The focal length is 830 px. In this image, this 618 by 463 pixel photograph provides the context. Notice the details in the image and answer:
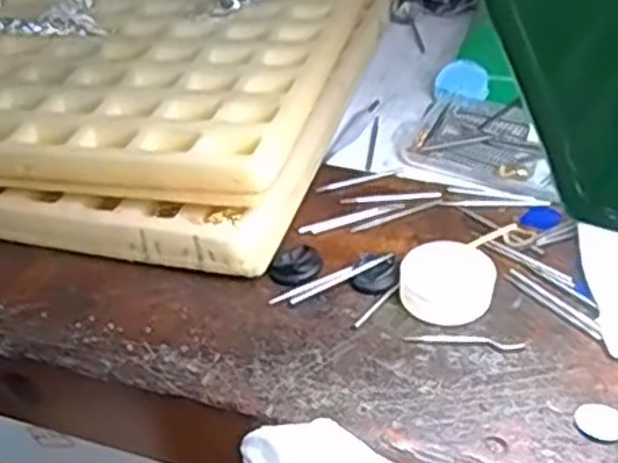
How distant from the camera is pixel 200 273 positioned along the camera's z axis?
12.36 inches

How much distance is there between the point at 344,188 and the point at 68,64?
137mm

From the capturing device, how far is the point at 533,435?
0.249 meters

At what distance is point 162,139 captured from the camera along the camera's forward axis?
0.318 m

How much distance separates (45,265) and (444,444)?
0.566 ft

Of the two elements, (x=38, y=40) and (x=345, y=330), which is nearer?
(x=345, y=330)

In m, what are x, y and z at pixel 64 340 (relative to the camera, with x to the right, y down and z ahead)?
(-0.086, 0.038, 0.287)

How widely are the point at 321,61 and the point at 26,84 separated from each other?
0.417 feet

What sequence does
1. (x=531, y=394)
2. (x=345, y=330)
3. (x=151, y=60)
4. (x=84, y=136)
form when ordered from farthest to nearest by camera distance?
1. (x=151, y=60)
2. (x=84, y=136)
3. (x=345, y=330)
4. (x=531, y=394)

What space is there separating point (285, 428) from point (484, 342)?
7.6 cm

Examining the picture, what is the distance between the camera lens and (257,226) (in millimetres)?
314

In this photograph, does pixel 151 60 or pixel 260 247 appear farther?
pixel 151 60

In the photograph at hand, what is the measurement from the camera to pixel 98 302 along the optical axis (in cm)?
30.4

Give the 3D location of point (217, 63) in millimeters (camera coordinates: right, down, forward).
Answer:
(-40, -72, 373)

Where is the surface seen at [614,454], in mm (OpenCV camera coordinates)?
(91, 66, 242)

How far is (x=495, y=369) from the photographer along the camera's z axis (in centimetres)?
27.1

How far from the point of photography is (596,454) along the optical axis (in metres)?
0.242

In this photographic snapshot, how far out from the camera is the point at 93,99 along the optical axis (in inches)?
13.76

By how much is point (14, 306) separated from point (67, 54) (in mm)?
139

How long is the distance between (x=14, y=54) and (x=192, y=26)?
0.273 feet

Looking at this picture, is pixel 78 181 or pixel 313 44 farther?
pixel 313 44

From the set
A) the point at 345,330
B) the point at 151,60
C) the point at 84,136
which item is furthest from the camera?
the point at 151,60

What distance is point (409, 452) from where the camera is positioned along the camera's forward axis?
0.805 feet
